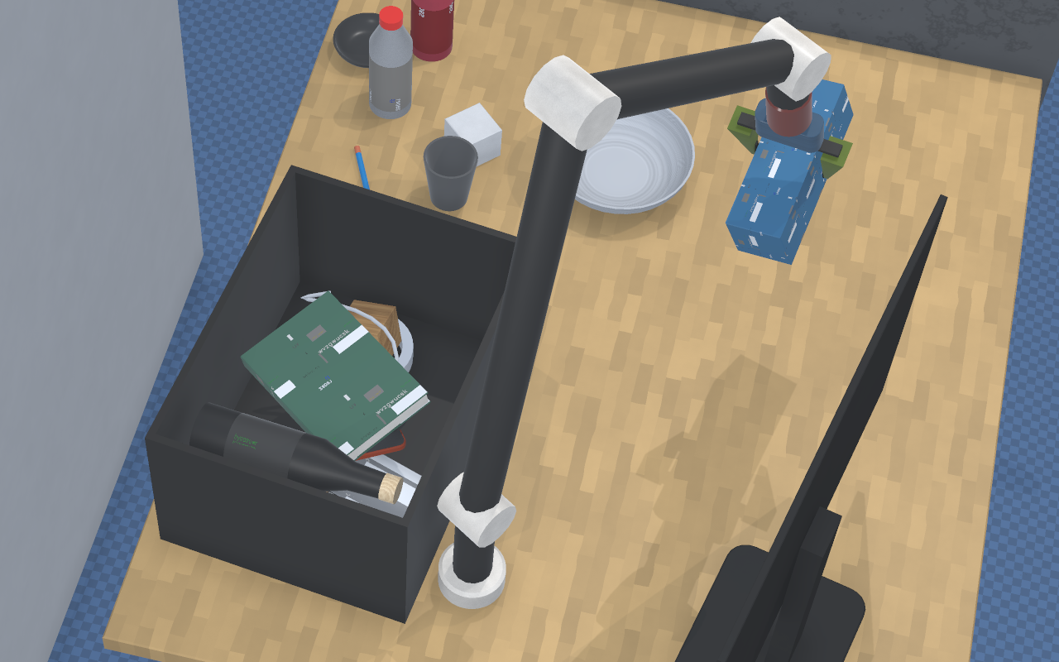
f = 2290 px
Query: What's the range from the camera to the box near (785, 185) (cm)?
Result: approx. 248 centimetres
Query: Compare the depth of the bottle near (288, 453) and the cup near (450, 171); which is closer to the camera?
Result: the bottle
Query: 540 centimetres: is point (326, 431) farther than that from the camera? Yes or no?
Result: no
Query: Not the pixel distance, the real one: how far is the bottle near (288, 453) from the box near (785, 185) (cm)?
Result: approx. 61 centimetres
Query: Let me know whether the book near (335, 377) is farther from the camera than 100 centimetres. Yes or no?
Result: yes
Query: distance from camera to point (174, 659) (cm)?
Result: approx. 255 centimetres
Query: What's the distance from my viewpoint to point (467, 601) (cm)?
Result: approx. 257 centimetres
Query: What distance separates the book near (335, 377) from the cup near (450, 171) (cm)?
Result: approx. 46 centimetres
